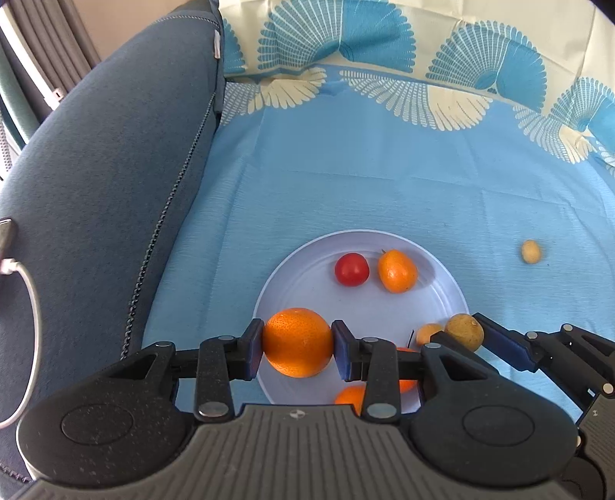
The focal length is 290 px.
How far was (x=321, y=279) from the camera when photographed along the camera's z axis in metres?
0.263

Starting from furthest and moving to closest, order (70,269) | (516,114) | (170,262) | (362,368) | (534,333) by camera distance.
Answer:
1. (516,114)
2. (170,262)
3. (70,269)
4. (534,333)
5. (362,368)

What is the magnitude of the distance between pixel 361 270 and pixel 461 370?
0.577 feet

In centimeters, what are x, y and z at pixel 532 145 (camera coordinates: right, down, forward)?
(39.7, -19.1, 33.9)

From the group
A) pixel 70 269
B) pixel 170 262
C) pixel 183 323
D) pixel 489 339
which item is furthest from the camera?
pixel 170 262

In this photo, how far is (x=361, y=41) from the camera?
34.9 cm

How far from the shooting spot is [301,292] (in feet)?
0.846

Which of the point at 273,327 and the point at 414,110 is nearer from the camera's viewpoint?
the point at 273,327

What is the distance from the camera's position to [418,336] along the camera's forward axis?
0.229 metres

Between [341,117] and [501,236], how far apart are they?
26.9 centimetres

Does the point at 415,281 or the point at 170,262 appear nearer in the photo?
the point at 415,281

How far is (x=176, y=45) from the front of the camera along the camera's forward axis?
28.8 cm

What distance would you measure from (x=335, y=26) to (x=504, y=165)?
1.080 feet

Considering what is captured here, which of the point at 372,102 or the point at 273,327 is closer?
the point at 273,327

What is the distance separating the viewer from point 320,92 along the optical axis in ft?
1.295

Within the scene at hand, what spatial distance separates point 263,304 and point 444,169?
28.1 centimetres

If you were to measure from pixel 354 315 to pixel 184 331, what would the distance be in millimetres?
157

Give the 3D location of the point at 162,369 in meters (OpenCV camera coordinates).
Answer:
(-0.042, 0.034, 0.075)

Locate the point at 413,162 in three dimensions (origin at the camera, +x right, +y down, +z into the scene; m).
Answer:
(0.145, -0.121, 0.331)

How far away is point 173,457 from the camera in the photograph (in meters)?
0.042

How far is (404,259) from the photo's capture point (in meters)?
0.246

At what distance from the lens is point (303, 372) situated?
12.9 centimetres

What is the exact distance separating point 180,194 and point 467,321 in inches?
12.20
